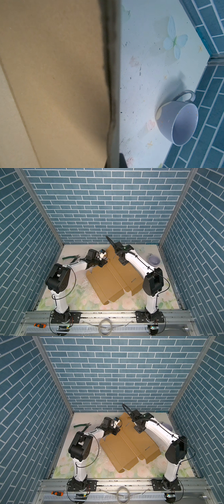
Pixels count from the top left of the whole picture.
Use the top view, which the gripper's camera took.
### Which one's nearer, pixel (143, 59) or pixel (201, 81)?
pixel (143, 59)

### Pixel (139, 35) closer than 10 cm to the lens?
no

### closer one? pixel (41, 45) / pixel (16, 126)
pixel (41, 45)

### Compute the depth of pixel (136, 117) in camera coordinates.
32.5 cm

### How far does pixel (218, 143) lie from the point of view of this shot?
37.3 cm

